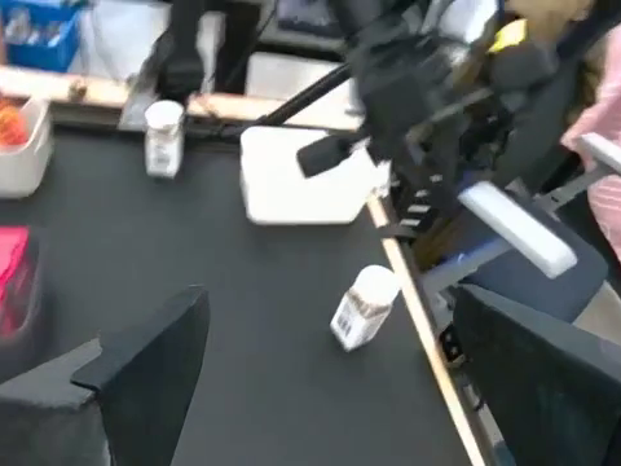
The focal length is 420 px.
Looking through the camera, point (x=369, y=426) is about 0.453 metres away.
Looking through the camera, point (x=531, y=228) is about 0.845 metres away.
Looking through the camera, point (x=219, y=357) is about 0.466 metres away.
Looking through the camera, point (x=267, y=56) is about 1.043 metres away.
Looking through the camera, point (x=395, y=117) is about 0.291 metres away.
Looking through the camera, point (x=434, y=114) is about 0.283 metres away.
